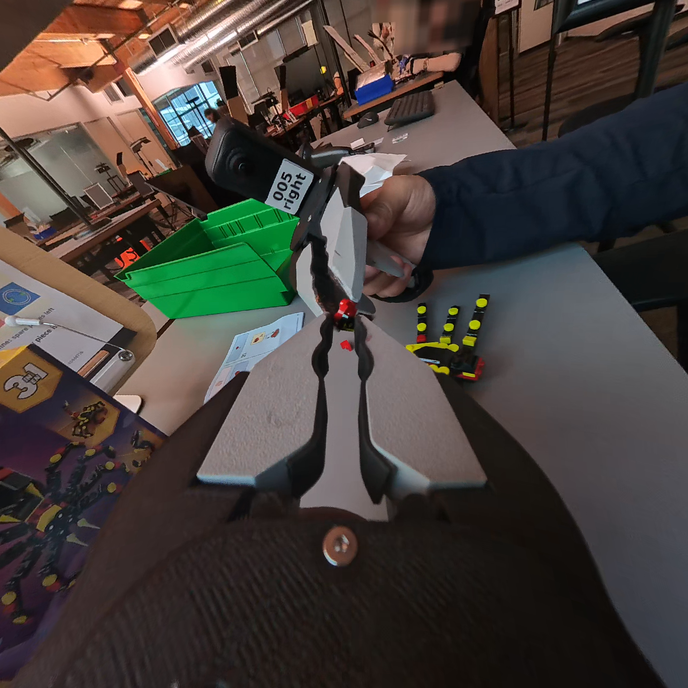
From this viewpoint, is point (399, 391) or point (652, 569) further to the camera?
point (652, 569)

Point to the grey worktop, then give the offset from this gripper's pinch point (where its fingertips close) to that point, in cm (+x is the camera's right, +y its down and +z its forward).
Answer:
(558, 372), offset (14.7, 3.4, 4.6)

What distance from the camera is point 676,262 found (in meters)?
0.280

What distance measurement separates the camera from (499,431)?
2.96 inches

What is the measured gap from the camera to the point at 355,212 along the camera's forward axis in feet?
0.563

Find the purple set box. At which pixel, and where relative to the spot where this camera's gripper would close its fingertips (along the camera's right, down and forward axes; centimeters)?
[56,465], offset (-18.9, 9.5, 3.8)

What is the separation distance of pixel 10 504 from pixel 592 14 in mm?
853

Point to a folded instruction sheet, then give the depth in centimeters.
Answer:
[260, 344], 35.1 centimeters

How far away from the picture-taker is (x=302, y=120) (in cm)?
407.8

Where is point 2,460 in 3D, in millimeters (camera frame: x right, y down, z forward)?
(-199, 68, 168)

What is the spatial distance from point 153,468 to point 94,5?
27.433ft

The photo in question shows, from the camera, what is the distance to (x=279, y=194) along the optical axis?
0.246 meters

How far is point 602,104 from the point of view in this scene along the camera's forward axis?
44.56 inches

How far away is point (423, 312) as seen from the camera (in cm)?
27.6

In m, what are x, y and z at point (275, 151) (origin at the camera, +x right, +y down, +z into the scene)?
(-0.052, -0.147, 0.221)

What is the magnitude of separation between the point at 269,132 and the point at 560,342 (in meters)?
4.248

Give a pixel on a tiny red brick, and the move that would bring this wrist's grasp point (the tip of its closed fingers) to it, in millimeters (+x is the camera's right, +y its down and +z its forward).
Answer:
(346, 345), offset (2, 17, 123)

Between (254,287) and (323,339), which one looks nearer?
(323,339)

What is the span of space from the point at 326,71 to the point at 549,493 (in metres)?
6.841

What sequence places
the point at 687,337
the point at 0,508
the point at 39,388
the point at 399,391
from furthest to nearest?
the point at 687,337, the point at 39,388, the point at 0,508, the point at 399,391

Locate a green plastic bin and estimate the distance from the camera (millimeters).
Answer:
[212,264], 370 millimeters

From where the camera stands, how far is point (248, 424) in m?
0.077
